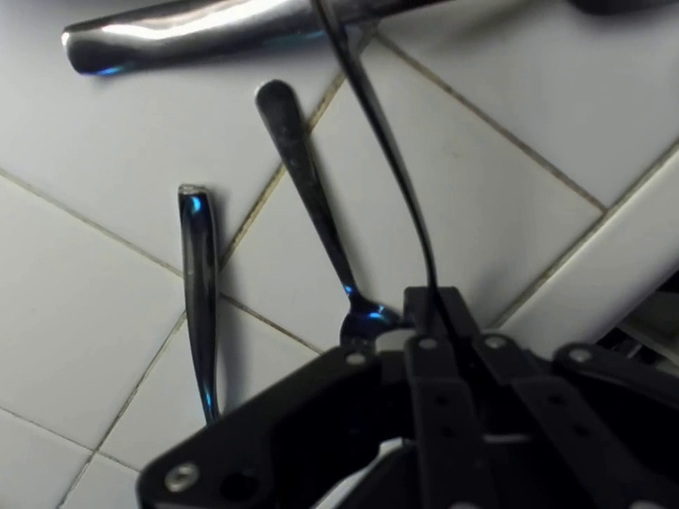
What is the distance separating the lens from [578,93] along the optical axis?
16.3cm

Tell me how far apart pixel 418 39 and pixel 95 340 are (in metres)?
0.17

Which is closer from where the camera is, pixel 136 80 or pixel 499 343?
pixel 499 343

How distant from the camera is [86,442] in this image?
0.24 m

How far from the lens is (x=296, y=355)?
0.693 feet

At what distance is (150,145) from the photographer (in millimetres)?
177

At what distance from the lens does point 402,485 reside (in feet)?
0.28

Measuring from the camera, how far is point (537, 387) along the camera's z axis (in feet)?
0.33

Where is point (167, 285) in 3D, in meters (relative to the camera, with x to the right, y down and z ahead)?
(-0.066, 0.012, 0.200)

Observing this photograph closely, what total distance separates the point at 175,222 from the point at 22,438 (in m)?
0.14

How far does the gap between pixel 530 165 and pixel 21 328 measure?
206 millimetres

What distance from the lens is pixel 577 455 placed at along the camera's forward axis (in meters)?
0.08

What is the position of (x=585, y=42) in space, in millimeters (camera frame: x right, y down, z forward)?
(74, -64, 157)

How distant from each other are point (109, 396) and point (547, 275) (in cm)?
18.7

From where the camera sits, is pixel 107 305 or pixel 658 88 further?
pixel 107 305

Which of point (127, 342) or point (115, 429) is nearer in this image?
point (127, 342)

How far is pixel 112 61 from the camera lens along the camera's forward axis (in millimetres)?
160

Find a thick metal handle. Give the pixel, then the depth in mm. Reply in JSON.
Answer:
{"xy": [189, 35], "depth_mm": 157}
